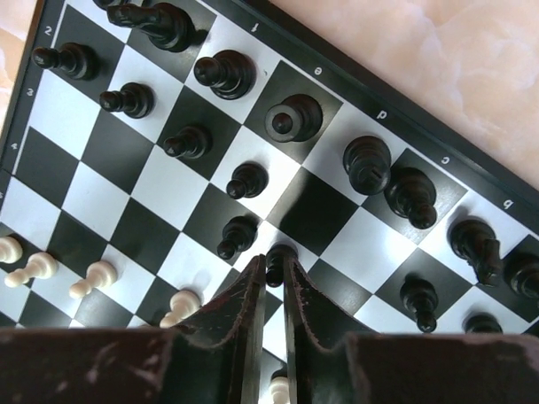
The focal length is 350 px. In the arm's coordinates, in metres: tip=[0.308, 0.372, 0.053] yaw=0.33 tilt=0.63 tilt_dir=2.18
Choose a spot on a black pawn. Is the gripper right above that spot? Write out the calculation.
Black pawn: pixel (75, 59)
Spot straight below the gripper: (280, 252)
Gap right in the picture ~ -0.092 m
Gap up in the picture ~ 0.084 m
Picture right, in the arm's axes = (cos(yaw), sin(yaw)) = (cos(0.33), sin(0.33)) = (0.946, 0.324)
Picture up, in the arm's axes = (-sin(yaw), cos(yaw)) = (-0.324, 0.946)
Move = gap right * picture right + gap up * picture up = -0.092 * (0.946, 0.324) + 0.084 * (-0.324, 0.946) = (-0.114, 0.050) m
New position = tip + move = (0.308, 0.372) + (-0.114, 0.050) = (0.194, 0.422) m
Distance to move = sqrt((-0.114)**2 + 0.050**2) = 0.124 m
Lined up (within 0.02 m)? 0.124 >= 0.02, so no
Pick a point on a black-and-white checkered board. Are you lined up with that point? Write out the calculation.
Black-and-white checkered board: pixel (95, 192)
Spot straight below the gripper: (280, 252)
Gap right in the picture ~ -0.099 m
Gap up in the picture ~ 0.022 m
Picture right, in the arm's axes = (cos(yaw), sin(yaw)) = (cos(0.33), sin(0.33)) = (0.946, 0.324)
Picture up, in the arm's axes = (-sin(yaw), cos(yaw)) = (-0.324, 0.946)
Move = gap right * picture right + gap up * picture up = -0.099 * (0.946, 0.324) + 0.022 * (-0.324, 0.946) = (-0.101, -0.011) m
New position = tip + move = (0.308, 0.372) + (-0.101, -0.011) = (0.207, 0.361) m
Distance to move = sqrt((-0.101)**2 + (-0.011)**2) = 0.102 m
Lined up (within 0.02 m)? 0.102 >= 0.02, so no
